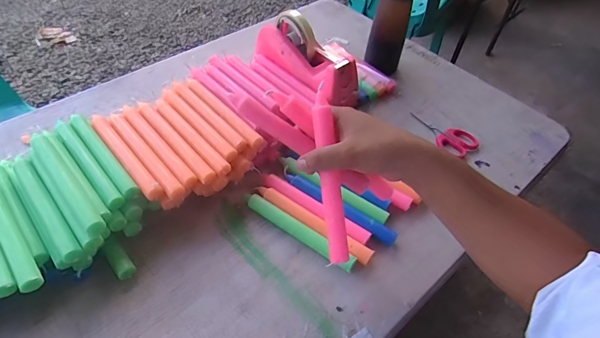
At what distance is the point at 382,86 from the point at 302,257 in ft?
1.072

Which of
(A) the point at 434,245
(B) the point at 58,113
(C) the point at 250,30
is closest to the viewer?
(A) the point at 434,245

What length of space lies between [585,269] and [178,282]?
40.1 cm

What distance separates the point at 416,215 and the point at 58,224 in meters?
0.416

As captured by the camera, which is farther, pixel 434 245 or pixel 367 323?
pixel 434 245

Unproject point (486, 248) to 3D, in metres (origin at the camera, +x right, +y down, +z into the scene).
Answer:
(0.182, 0.078, 0.365)

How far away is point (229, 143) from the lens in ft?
1.533

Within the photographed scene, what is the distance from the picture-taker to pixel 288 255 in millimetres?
447

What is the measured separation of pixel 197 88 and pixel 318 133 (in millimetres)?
253

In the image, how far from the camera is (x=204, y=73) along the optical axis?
0.552 m

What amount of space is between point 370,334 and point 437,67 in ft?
1.603

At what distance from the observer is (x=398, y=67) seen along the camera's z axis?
0.690 m

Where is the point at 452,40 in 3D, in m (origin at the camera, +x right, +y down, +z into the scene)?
(1.000, -0.841, 2.446)

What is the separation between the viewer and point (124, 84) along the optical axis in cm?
63.1

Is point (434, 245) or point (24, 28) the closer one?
point (434, 245)

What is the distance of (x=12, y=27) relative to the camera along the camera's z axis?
1.777 meters

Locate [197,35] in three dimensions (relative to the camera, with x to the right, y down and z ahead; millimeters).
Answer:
(-509, -663, 1857)

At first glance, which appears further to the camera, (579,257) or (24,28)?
(24,28)

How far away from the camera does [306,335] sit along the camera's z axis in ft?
1.283

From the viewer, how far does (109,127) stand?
475 mm

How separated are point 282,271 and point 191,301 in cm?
10.5

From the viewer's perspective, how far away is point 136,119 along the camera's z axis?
487 mm

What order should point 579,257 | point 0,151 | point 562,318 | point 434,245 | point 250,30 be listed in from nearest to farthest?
point 562,318 → point 579,257 → point 434,245 → point 0,151 → point 250,30
